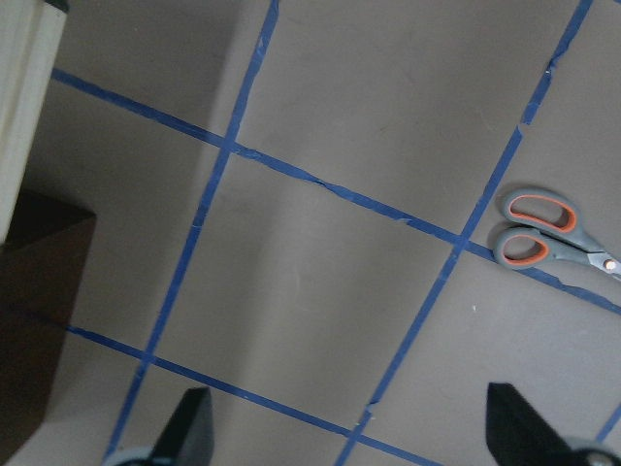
need to line up on the handle @ (553, 249), how much each way
Report lengths in cm.
Answer: Right: 21.3 cm, up: 1.8 cm
By how much should the gripper move forward to bring its tips level with the handle @ (553, 249) (cm)?
Answer: 26.3 cm
